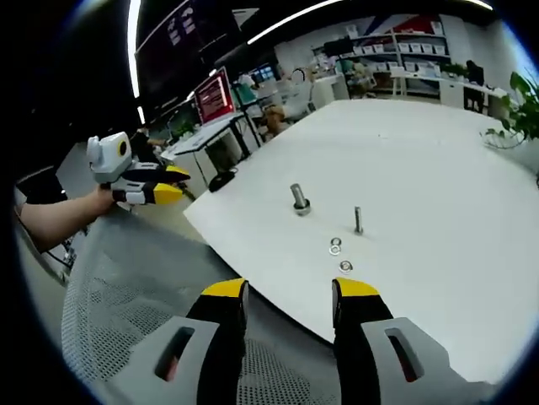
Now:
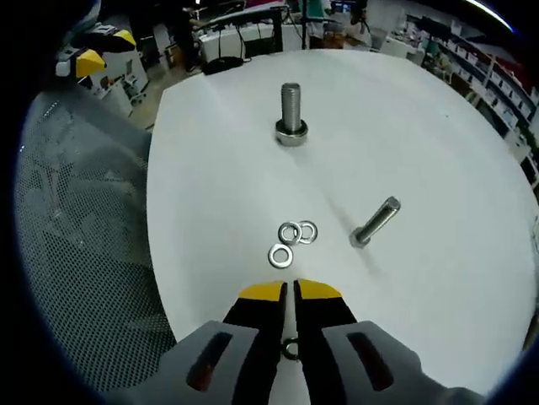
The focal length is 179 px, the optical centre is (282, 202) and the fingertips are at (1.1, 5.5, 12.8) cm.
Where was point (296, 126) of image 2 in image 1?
[304, 203]
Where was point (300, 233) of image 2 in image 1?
[336, 246]
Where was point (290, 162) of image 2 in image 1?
[309, 221]
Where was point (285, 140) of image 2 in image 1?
[302, 212]
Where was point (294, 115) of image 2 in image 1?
[302, 199]
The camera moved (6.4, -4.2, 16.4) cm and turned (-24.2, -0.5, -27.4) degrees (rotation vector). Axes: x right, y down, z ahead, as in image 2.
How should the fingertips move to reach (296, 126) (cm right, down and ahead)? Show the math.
Same point in image 1: (304, 203)
Lens distortion: small
Without the rotation = (304, 203) rotated by (24.2, 0.5, 27.4) degrees = (323, 138)
Parallax in x = 323 - 296 = 27 px
Pixels from centre = 323 - 282 = 41 px
Depth = (focal length * move right - pixels from centre * move ahead) / parallax = (179 * 6.4 - 41 * 16.4) / 27 = (1145.6 - 672.4) / 27 = 473.2 / 27 = 17.5 cm
Right of the camera ~ 1.4 cm
Down from the camera ~ -8.0 cm
Offset = (right, down, depth) - fingertips = (1.4, -8.0, 17.5) - (1.1, 5.5, 12.8) = (0.3, -13.5, 4.7) cm
Is that point where the fingertips would close? no
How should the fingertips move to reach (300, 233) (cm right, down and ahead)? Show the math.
Same point in image 1: (336, 246)
Lens distortion: too large to triangulate
Depth ~ 14.0 cm
Right of the camera = (x - centre x) * depth / focal length = (300 - 282) * 14.0 / 179 = 1.4 cm
Down from the camera = (y - centre y) * depth / focal length = (233 - 202) * 14.0 / 179 = 2.4 cm
Offset = (right, down, depth) - fingertips = (1.4, 2.4, 14.0) - (1.1, 5.5, 12.8) = (0.3, -3.1, 1.2) cm
Is that point where the fingertips would close? no
